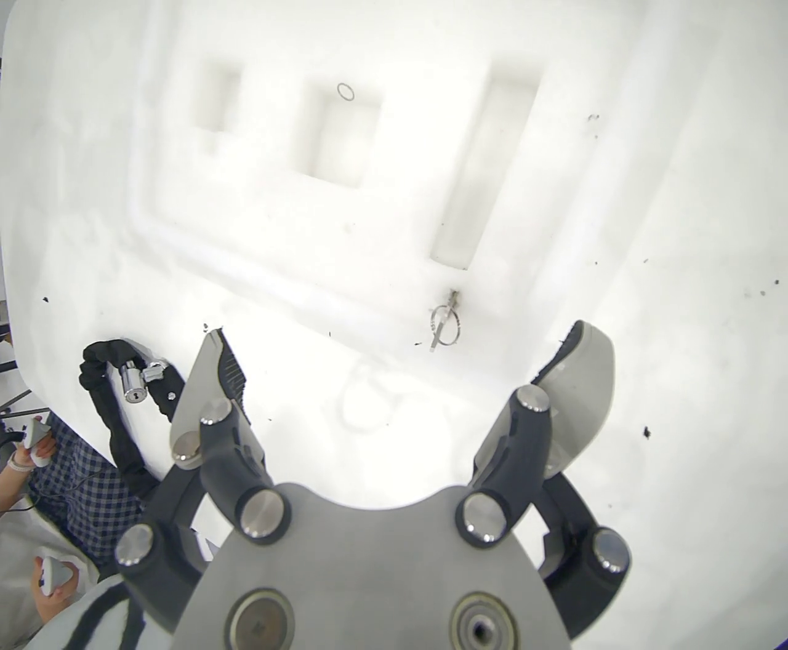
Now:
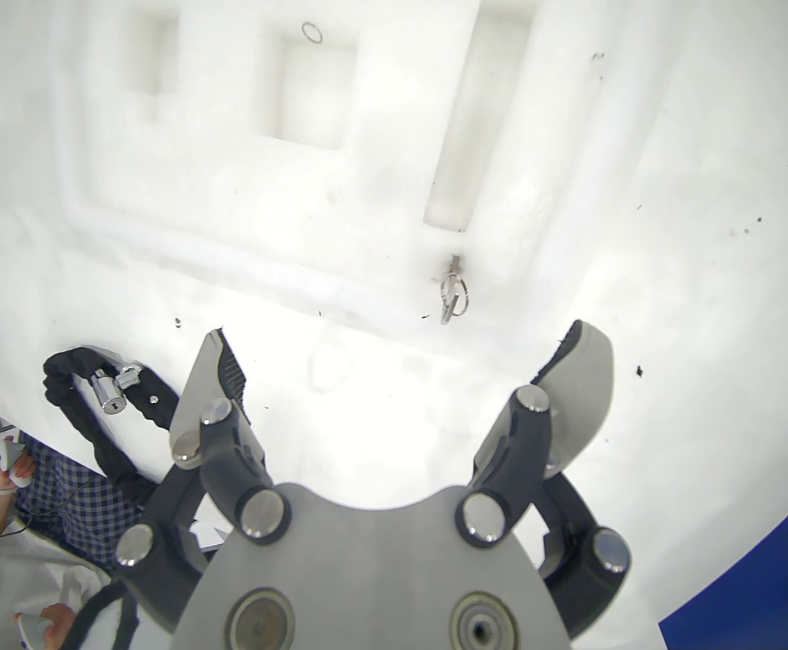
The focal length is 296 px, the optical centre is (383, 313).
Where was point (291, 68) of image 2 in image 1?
[327, 119]
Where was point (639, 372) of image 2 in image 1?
[646, 433]
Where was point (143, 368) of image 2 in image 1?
[168, 365]
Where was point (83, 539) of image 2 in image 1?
[82, 529]
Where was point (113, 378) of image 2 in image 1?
[140, 370]
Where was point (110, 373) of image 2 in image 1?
[139, 365]
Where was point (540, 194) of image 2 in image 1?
[536, 238]
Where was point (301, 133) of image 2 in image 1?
[329, 172]
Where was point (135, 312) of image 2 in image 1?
[171, 313]
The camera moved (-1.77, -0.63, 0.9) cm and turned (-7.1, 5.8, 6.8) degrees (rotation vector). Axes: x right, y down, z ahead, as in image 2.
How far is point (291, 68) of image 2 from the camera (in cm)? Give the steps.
Match in image 1: (327, 119)
Lens distortion: too large to triangulate
Depth by eye: about 13.7 cm
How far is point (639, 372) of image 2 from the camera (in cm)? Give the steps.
Match in image 1: (646, 433)
Lens distortion: too large to triangulate
Depth by eye: about 17.9 cm
